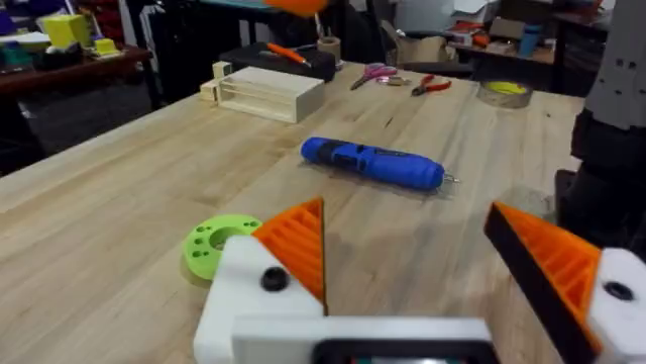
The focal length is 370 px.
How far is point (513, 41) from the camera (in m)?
1.928
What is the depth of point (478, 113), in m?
0.726
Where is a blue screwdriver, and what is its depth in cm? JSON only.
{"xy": [407, 170], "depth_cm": 48.3}
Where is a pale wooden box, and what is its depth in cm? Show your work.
Location: (275, 95)
Edge pixels: (217, 84), (322, 104)
Apparent span = sqrt((322 - 217)^2 + (104 - 84)^2) = 107 px
True span ≈ 21.5 cm
Distance from the camera = focal length * true span / apparent span = 370 * 21.5 / 107 = 74.3 cm
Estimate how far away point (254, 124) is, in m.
0.675
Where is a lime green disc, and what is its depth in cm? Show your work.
Location: (205, 241)
Edge pixels: (188, 269), (238, 214)
Apparent span = sqrt((238 - 188)^2 + (269 - 214)^2) = 74 px
True span ≈ 8.3 cm
Distance from the camera = focal length * true span / apparent span = 370 * 8.3 / 74 = 41.5 cm
